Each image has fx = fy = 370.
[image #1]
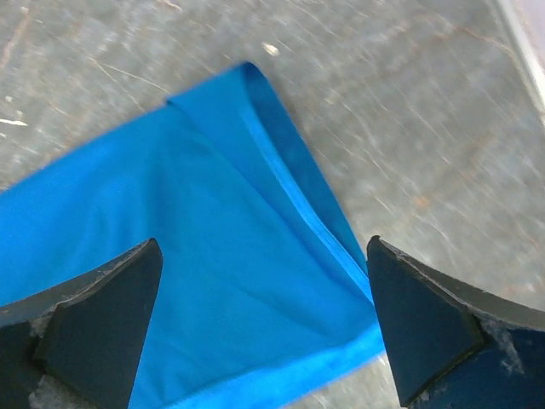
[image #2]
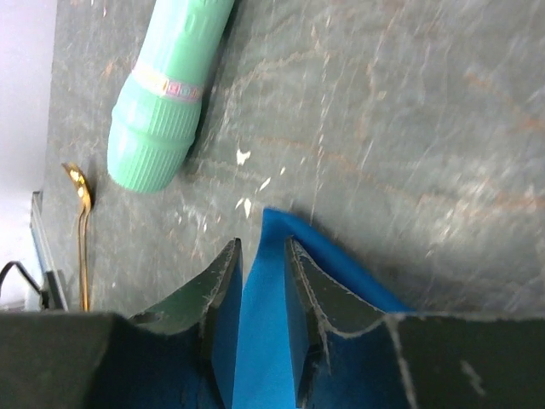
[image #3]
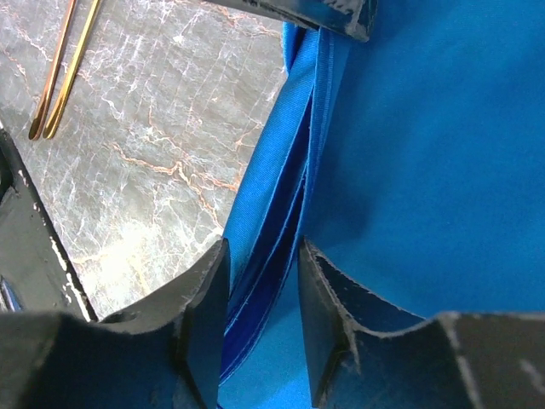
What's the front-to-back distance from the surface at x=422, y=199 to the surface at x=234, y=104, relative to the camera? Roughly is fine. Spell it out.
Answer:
two inches
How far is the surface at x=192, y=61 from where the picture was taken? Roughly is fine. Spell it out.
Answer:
nine inches
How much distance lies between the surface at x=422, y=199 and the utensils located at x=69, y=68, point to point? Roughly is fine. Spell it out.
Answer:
ten inches
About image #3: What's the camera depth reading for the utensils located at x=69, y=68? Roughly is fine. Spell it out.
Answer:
eleven inches
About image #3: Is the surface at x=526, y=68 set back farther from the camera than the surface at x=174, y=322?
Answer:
yes
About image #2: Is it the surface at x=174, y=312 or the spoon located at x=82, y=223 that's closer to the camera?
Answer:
the surface at x=174, y=312
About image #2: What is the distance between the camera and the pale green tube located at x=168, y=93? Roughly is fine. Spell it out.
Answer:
seven inches
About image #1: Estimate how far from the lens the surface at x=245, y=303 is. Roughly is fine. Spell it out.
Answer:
eleven inches
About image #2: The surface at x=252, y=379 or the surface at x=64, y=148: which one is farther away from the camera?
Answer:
the surface at x=64, y=148
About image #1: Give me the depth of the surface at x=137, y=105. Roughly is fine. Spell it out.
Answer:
eleven inches
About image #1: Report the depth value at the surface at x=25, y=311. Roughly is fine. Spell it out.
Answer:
three inches
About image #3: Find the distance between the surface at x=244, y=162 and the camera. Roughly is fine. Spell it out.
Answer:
eight inches
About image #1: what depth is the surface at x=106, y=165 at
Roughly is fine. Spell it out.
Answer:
eleven inches
